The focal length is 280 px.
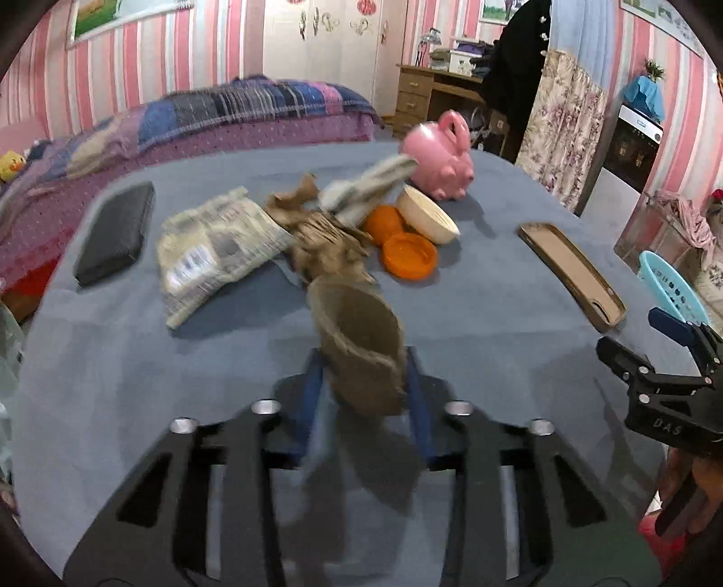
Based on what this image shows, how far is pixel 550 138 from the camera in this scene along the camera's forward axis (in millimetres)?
852

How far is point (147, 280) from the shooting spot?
170 millimetres

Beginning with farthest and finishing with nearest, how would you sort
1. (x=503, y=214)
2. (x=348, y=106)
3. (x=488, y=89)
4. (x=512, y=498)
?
1. (x=488, y=89)
2. (x=348, y=106)
3. (x=503, y=214)
4. (x=512, y=498)

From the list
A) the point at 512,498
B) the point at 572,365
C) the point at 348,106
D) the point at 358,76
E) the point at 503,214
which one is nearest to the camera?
the point at 512,498

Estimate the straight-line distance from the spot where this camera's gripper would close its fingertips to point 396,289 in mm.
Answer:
72

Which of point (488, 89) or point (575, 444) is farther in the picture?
point (488, 89)

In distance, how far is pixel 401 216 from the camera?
221 mm

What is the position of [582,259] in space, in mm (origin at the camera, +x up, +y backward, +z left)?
(31, -243, -252)

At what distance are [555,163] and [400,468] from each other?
1.427 meters

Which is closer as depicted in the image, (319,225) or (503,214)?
(319,225)

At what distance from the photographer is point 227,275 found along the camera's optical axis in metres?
0.154

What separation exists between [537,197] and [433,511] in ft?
1.406

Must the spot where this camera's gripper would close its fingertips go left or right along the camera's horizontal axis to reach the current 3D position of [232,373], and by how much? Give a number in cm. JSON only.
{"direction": "left", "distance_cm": 6.8}

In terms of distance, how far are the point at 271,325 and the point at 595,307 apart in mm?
282

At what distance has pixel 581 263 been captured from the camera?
242 mm

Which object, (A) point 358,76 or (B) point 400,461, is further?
(A) point 358,76

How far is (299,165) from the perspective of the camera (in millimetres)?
314

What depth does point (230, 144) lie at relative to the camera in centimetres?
84.7

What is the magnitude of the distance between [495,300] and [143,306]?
10.09 inches

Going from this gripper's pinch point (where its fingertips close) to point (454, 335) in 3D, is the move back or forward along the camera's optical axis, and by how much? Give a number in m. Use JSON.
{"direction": "forward", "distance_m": 0.035}

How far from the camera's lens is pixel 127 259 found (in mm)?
173

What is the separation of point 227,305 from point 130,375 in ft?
0.266

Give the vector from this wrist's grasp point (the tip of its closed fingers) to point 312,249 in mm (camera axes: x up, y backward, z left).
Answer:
(57, -32, 28)

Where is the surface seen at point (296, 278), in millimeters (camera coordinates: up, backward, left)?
(6, -188, 44)

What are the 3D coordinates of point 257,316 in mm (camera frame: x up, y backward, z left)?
(-18, -162, 63)

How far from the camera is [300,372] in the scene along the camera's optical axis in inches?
5.52

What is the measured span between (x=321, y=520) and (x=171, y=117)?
45.41 inches
